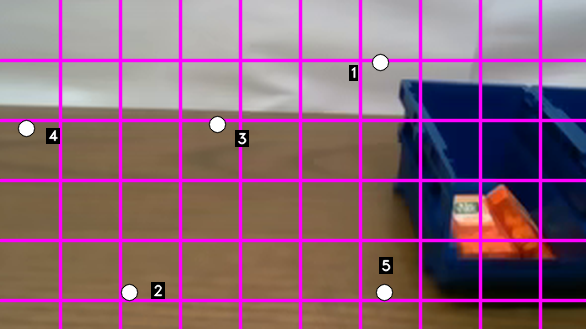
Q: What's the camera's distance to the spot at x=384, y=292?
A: Seen from the camera, the spot at x=384, y=292 lies at a depth of 39.6 centimetres.
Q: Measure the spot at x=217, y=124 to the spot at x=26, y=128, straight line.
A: In the real scene, the spot at x=217, y=124 and the spot at x=26, y=128 are separated by 16.9 centimetres, point to point.
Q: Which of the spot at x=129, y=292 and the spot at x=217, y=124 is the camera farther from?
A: Of the two, the spot at x=129, y=292 and the spot at x=217, y=124, the farther is the spot at x=217, y=124.
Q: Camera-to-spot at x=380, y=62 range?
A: Looking through the camera, the spot at x=380, y=62 is about 62.2 centimetres away.
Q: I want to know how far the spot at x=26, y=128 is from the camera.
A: Looking through the camera, the spot at x=26, y=128 is about 57.9 centimetres away.
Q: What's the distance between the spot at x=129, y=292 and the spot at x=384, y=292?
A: The distance separating the spot at x=129, y=292 and the spot at x=384, y=292 is roughly 15.6 centimetres.
